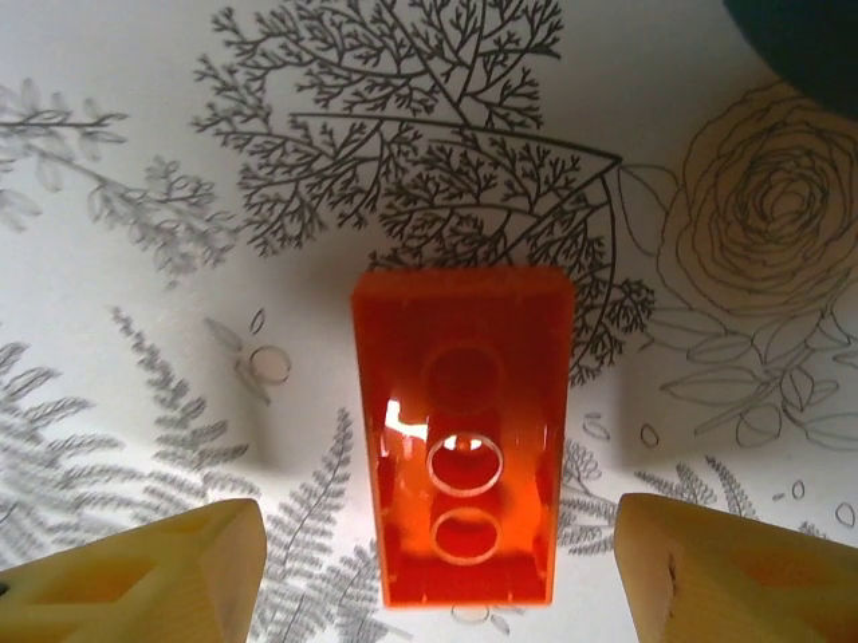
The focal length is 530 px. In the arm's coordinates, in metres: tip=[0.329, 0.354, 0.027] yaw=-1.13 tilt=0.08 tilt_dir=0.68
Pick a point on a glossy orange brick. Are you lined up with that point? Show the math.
Glossy orange brick: pixel (463, 441)
Where the gripper would land: (439, 520)
Offset right in the image ≈ 0.005 m
Offset up in the image ≈ 0.017 m
Image right, in the arm's axes = (cos(yaw), sin(yaw)) = (cos(-1.13), sin(-1.13)) = (0.427, -0.904)
Image up, in the arm's axes = (-sin(yaw), cos(yaw)) = (0.904, 0.427)
Move = offset right · image right + offset up · image up = 0.005 · (0.427, -0.904) + 0.017 · (0.904, 0.427) = (0.018, 0.003) m
Target = tip + move = (0.329, 0.354) + (0.018, 0.003) = (0.347, 0.357) m
Distance to move = √(0.018² + 0.003²) = 0.018 m
Lined up (within 0.02 m)? 0.018 < 0.02, so yes
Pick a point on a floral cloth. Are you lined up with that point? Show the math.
Floral cloth: pixel (161, 162)
Where the gripper would land: (439, 520)
Offset right in the image ≈ -0.043 m
Offset up in the image ≈ 0.062 m
Image right, in the arm's axes = (cos(yaw), sin(yaw)) = (cos(-1.13), sin(-1.13)) = (0.427, -0.904)
Image up, in the arm's axes = (-sin(yaw), cos(yaw)) = (0.904, 0.427)
Move = offset right · image right + offset up · image up = -0.043 · (0.427, -0.904) + 0.062 · (0.904, 0.427) = (0.038, 0.065) m
Target = tip + move = (0.329, 0.354) + (0.038, 0.065) = (0.367, 0.419) m
Distance to move = √(0.038² + 0.065²) = 0.075 m
Lined up (within 0.02 m)? 0.075 ≥ 0.02, so no
